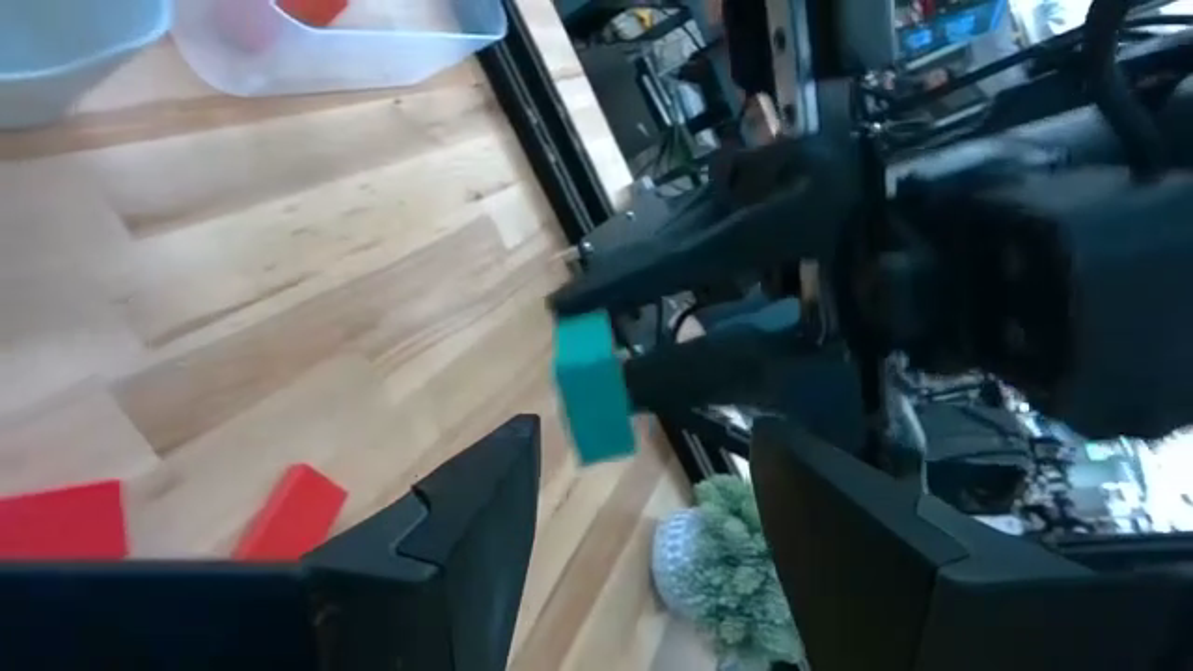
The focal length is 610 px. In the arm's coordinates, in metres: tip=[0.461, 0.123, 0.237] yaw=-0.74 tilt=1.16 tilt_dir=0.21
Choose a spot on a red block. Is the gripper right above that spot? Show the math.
Red block: pixel (291, 522)
Where the gripper would land: (137, 566)
Offset right in the image ≈ 0.051 m
Offset up in the image ≈ 0.024 m
Image right, in the arm's axes = (cos(yaw), sin(yaw)) = (cos(-0.74), sin(-0.74)) = (0.738, -0.674)
Image up, in the arm's axes = (-sin(yaw), cos(yaw)) = (0.674, 0.738)
Move = offset right × image right + offset up × image up = 0.051 × (0.738, -0.674) + 0.024 × (0.674, 0.738) = (0.054, -0.017) m
New position = tip + move = (0.461, 0.123) + (0.054, -0.017) = (0.515, 0.106) m
Distance to move = √(0.054² + (-0.017)²) = 0.057 m
Lined up (within 0.02 m)? 0.057 ≥ 0.02, so no
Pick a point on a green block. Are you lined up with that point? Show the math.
Green block: pixel (589, 383)
Where the gripper would land: (137, 566)
Offset right in the image ≈ 0.008 m
Offset up in the image ≈ 0.022 m
Image right, in the arm's axes = (cos(yaw), sin(yaw)) = (cos(-0.74), sin(-0.74)) = (0.738, -0.674)
Image up, in the arm's axes = (-sin(yaw), cos(yaw)) = (0.674, 0.738)
Move = offset right × image right + offset up × image up = 0.008 × (0.738, -0.674) + 0.022 × (0.674, 0.738) = (0.021, 0.011) m
New position = tip + move = (0.461, 0.123) + (0.021, 0.011) = (0.482, 0.134) m
Distance to move = √(0.021² + 0.011²) = 0.024 m
Lined up (within 0.02 m)? 0.024 ≥ 0.02, so no
